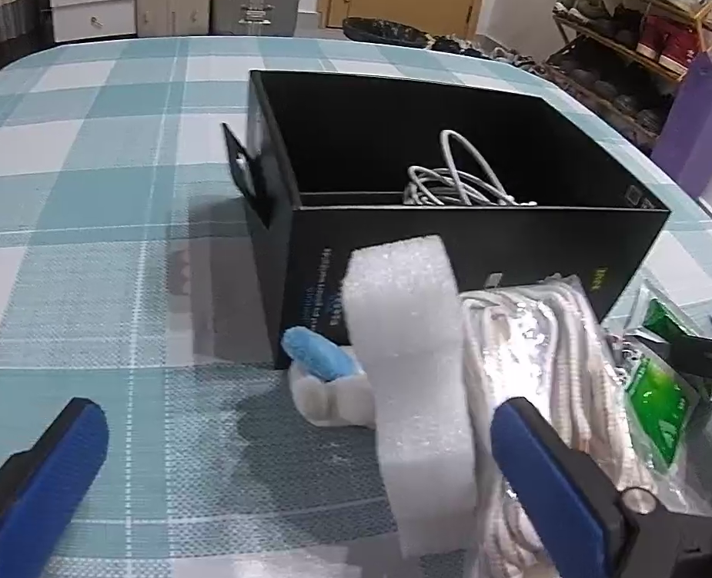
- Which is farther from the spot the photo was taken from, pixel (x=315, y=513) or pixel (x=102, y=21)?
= pixel (x=102, y=21)
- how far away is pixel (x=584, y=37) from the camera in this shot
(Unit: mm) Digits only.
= 1584
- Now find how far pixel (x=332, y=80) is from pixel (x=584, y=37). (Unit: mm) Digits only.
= 1912
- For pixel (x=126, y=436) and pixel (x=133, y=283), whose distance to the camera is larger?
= pixel (x=133, y=283)
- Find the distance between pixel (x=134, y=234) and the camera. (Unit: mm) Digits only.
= 216
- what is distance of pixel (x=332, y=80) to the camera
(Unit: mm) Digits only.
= 218
